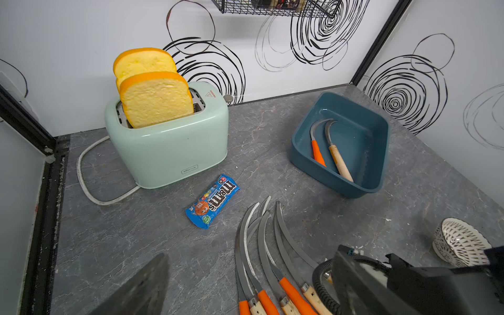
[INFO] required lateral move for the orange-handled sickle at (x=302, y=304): Right.
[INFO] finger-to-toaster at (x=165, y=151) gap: 0.292 metres.
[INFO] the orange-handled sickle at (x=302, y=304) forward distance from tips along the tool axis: 0.108 metres.
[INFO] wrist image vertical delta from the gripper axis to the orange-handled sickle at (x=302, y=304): 0.272 metres down.
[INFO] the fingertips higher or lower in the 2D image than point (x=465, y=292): Higher.
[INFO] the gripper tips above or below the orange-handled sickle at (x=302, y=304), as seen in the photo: Above.
